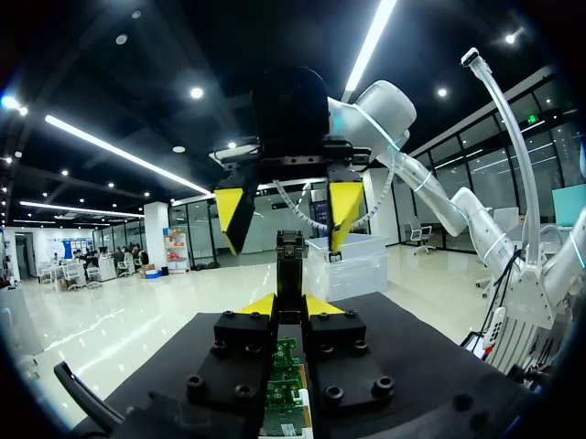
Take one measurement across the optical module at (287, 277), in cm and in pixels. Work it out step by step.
Real size ≈ 1.4 cm
Edge pixels: (276, 277), (302, 277)
Apparent size = 302 − 276 = 26 px
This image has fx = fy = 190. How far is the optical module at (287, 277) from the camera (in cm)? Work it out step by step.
Distance from the camera = focal length × real size / apparent size = 190 × 1.4 / 26 = 10.2 cm
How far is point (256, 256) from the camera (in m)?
5.351
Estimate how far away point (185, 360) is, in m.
0.309
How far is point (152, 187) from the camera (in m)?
4.257
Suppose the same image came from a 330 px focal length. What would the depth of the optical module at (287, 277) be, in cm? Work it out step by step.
Distance from the camera = focal length × real size / apparent size = 330 × 1.4 / 26 = 17.8 cm
